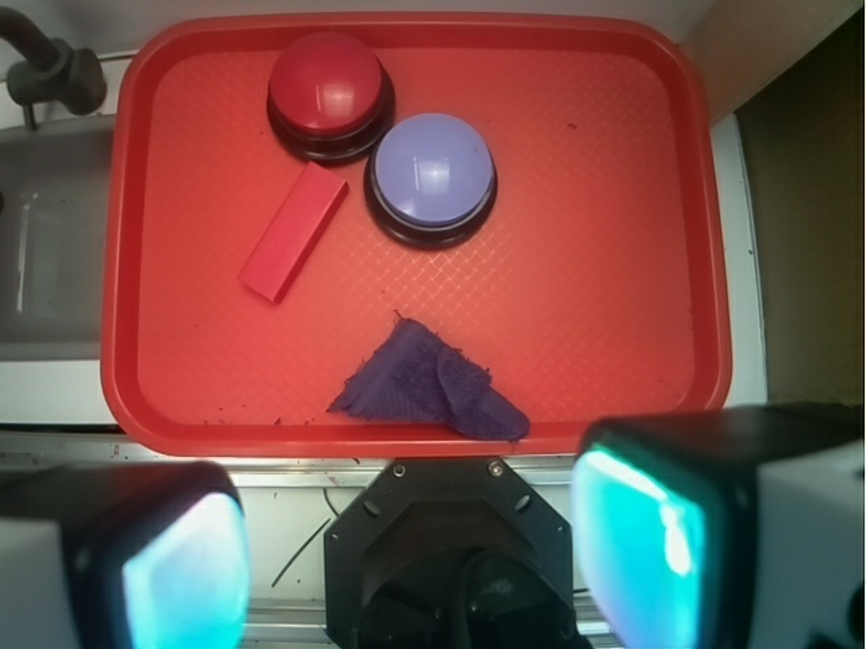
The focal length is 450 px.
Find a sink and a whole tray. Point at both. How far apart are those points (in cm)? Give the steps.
Sink: pixel (48, 258), depth ≈ 31.4 cm
Whole tray: pixel (623, 271), depth ≈ 31.5 cm
Offset in the image plane ≈ 42.3 cm
Depth offset = 31.5 - 31.4 = 0.1 cm
Straight-line distance = √(offset in the image plane² + depth offset²) = √(42.3² + 0.1²) = 42.3 cm
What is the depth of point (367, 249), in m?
0.313
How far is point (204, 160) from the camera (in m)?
0.318
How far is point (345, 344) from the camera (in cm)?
30.7
